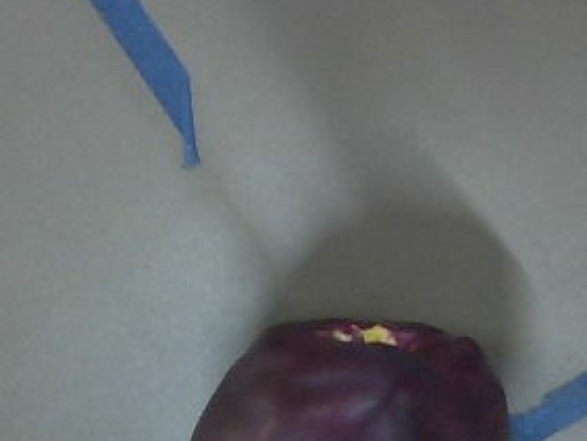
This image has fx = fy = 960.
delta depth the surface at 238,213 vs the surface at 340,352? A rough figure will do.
3 cm
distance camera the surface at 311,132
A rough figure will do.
23 cm
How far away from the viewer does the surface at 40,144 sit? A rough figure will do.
24 cm
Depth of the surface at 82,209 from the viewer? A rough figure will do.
24 cm
